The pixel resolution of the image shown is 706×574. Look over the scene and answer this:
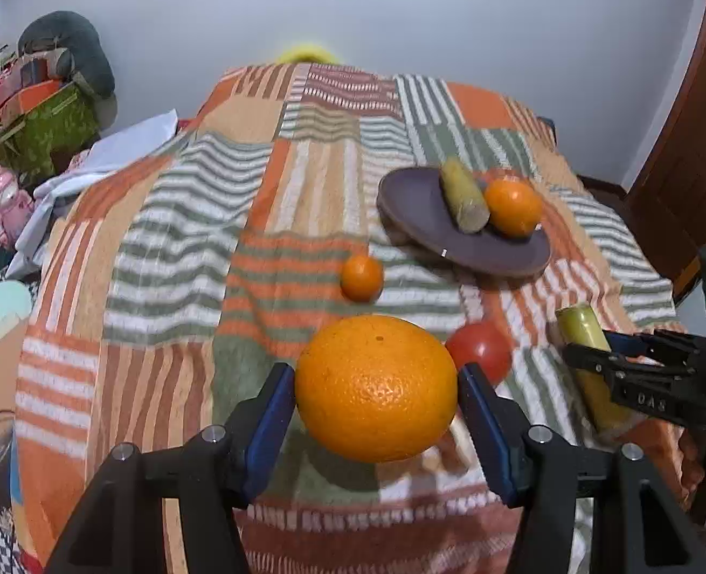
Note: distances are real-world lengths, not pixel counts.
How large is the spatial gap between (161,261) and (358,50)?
126.6 centimetres

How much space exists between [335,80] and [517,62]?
3.797 ft

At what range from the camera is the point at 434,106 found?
532mm

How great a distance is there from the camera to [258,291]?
25.3 centimetres

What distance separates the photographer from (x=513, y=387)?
0.702ft

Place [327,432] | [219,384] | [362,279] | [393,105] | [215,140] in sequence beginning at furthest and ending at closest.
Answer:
[393,105]
[215,140]
[362,279]
[219,384]
[327,432]

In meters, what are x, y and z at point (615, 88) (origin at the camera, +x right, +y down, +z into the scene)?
(1.418, -1.106, 1.139)

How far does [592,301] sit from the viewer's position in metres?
0.282

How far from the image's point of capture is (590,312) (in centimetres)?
22.1

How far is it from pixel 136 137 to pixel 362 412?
84.7cm

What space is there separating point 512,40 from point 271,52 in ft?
3.391

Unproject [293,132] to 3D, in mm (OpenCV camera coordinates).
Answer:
(-86, -214, 422)

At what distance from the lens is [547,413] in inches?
7.84

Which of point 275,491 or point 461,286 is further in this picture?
point 461,286

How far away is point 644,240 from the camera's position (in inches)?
55.88

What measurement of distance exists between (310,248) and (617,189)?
242.8cm

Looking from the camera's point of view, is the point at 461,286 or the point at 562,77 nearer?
the point at 461,286

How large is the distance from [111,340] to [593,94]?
6.772ft

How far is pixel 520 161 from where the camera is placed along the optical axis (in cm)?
44.8

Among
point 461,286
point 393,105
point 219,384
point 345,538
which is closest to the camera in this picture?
point 345,538

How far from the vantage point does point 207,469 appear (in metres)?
0.064

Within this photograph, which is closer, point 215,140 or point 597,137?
point 215,140

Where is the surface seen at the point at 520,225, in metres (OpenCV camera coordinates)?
(0.170, -0.064, 0.304)
